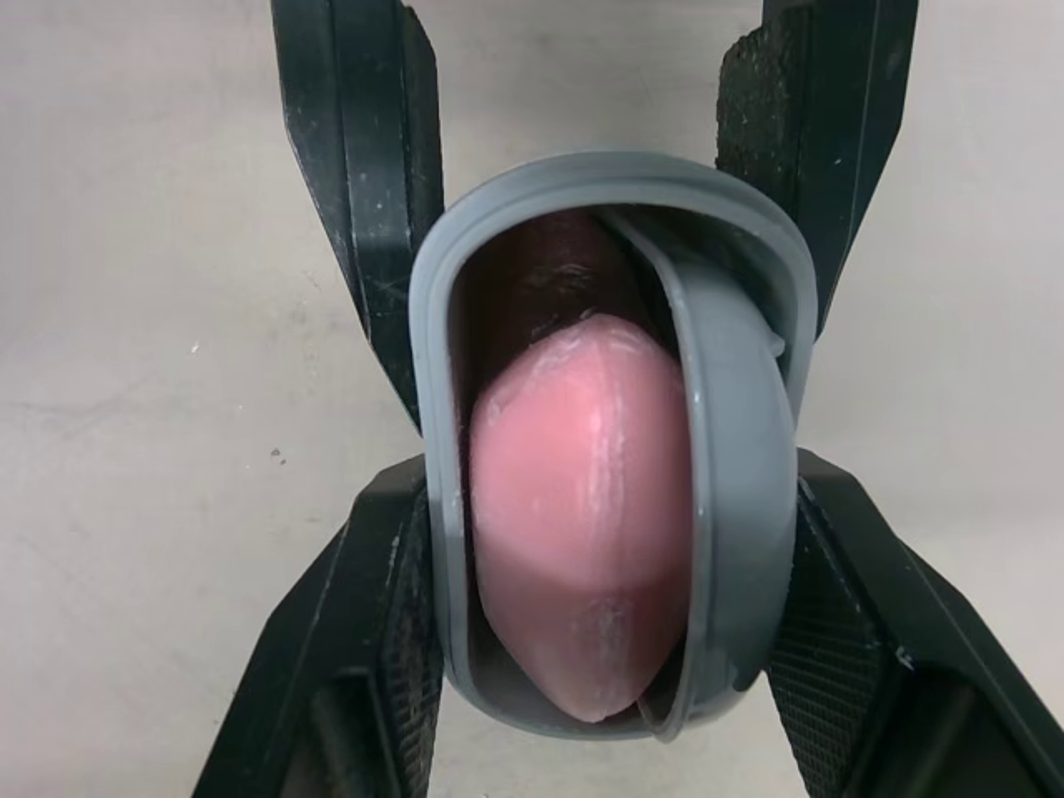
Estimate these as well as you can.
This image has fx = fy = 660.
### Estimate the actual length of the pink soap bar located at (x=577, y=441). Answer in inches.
roughly 1.6 in

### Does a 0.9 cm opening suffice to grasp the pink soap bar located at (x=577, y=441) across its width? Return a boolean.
false

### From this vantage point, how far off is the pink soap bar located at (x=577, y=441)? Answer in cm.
roughly 5.9 cm

